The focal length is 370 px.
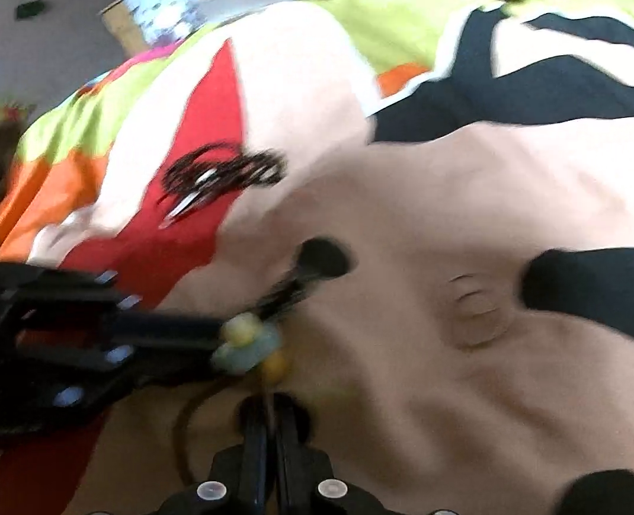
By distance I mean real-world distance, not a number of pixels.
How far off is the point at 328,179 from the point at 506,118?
12.2 centimetres

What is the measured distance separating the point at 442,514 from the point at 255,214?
20.5cm

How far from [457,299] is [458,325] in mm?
15

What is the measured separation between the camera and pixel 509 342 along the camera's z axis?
12.5 cm

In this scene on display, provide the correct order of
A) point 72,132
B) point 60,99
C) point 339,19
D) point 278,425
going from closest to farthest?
point 278,425, point 339,19, point 72,132, point 60,99

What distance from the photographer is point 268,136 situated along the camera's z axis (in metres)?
0.28

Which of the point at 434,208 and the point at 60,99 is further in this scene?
the point at 60,99

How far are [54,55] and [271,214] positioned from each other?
244.4cm

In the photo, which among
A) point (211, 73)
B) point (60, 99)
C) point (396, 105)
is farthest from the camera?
point (60, 99)

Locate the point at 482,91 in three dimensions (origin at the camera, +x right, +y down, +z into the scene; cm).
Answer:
(10.8, -11.1, 20.3)

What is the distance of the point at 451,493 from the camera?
8.4 cm

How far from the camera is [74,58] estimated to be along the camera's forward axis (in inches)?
67.62

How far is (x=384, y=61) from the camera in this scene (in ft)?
0.79

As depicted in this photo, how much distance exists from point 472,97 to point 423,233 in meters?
0.10

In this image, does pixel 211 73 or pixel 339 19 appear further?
pixel 211 73

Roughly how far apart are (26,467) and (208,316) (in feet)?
0.44

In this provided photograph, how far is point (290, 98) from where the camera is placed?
281mm

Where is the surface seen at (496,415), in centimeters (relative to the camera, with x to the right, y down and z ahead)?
(6.0, 4.7, 10.0)

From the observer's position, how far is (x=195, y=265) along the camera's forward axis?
20.3 cm

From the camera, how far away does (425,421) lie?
0.11 metres

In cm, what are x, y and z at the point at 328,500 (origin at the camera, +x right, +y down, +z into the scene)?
(0.4, 5.3, 6.8)

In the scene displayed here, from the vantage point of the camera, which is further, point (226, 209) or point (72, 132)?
point (72, 132)

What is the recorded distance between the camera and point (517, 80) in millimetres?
193
